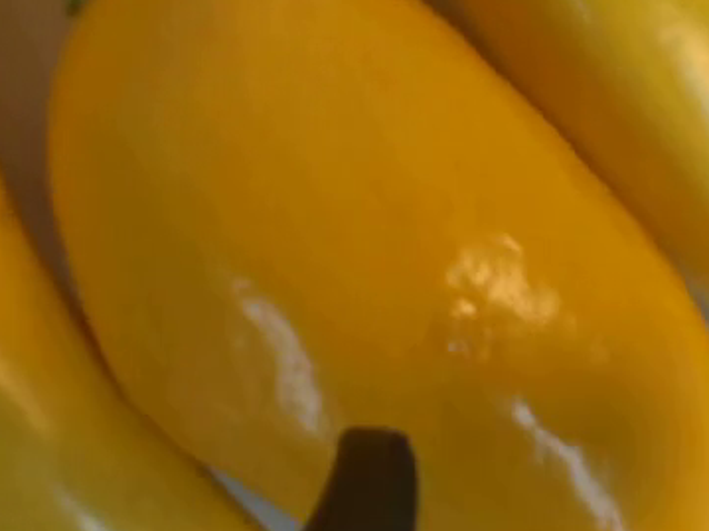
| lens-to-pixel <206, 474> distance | 0.163 metres |
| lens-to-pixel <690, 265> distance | 0.181 metres |
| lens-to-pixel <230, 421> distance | 0.144 metres |
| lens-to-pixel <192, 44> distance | 0.136 metres |
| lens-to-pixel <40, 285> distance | 0.154 metres |
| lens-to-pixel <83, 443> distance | 0.150 metres |
